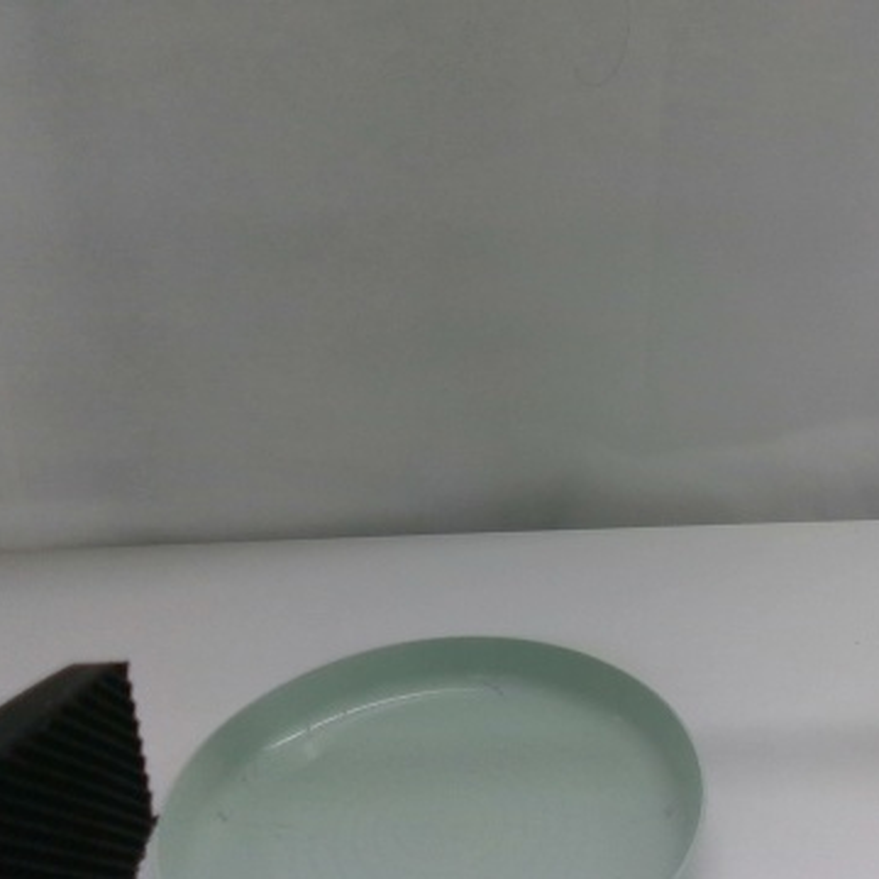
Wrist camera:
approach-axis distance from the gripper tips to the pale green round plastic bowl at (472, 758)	25.6 cm
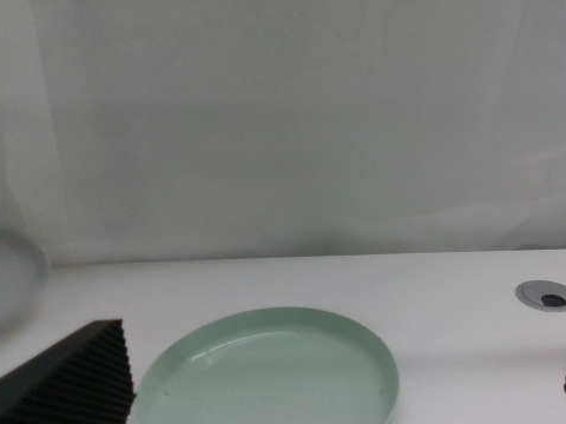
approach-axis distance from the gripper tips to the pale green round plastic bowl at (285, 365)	25.6 cm
